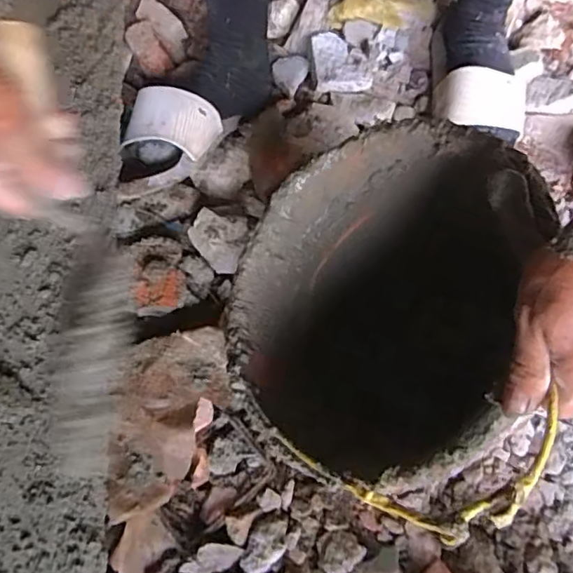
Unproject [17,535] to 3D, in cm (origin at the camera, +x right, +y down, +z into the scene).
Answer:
(-23.7, 21.9, 48.9)

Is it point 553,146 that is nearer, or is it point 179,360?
point 179,360

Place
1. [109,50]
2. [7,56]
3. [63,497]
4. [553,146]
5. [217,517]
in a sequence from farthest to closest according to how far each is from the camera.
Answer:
[553,146]
[109,50]
[217,517]
[63,497]
[7,56]

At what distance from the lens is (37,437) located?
0.52 meters

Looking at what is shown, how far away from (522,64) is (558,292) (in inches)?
22.05

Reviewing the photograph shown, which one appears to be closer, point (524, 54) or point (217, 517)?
point (217, 517)

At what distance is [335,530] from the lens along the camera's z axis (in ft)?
1.79

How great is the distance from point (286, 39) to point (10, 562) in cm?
71.9

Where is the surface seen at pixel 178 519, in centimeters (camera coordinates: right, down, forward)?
(-10.7, 23.1, 55.2)

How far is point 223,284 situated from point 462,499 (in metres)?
0.35

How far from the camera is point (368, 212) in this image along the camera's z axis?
53.2 centimetres

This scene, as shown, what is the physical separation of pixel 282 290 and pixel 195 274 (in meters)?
0.16

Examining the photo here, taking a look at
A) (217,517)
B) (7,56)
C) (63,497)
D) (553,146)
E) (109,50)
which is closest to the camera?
(7,56)

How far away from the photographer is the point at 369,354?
0.56m

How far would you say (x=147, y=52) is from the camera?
715mm

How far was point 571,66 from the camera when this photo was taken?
788 millimetres

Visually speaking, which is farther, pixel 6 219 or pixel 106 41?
pixel 106 41

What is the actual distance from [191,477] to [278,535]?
0.10 metres

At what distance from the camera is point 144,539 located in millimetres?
537

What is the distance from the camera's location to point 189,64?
0.77 meters

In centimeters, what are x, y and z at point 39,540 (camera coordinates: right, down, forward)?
(-21.7, 22.3, 48.8)

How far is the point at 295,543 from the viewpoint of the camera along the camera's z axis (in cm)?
55.1

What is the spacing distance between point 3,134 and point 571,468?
1.950ft
